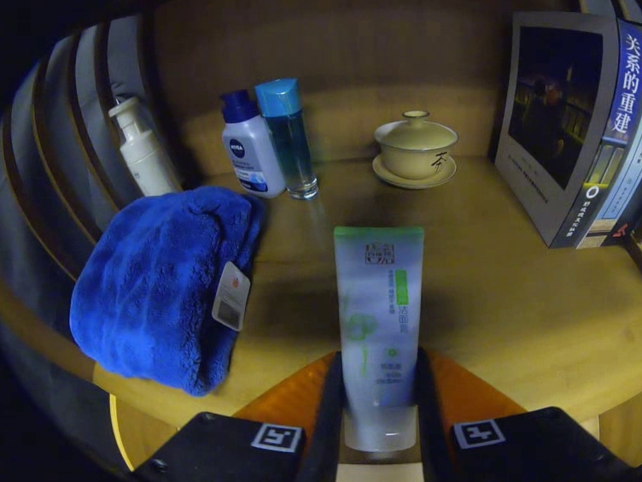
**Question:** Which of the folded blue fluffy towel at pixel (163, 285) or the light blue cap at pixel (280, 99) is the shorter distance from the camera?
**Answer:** folded blue fluffy towel

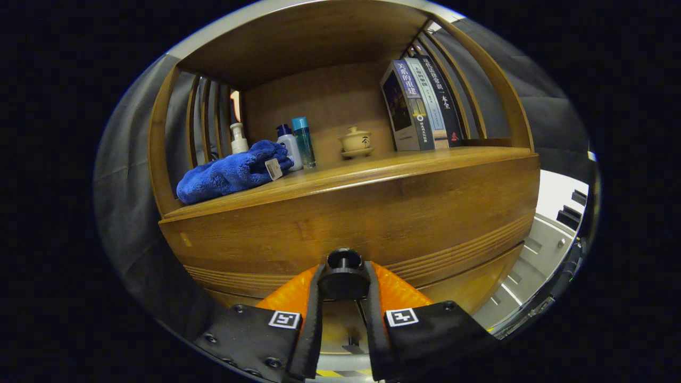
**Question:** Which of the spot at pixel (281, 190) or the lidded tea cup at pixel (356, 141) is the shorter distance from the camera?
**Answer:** spot at pixel (281, 190)

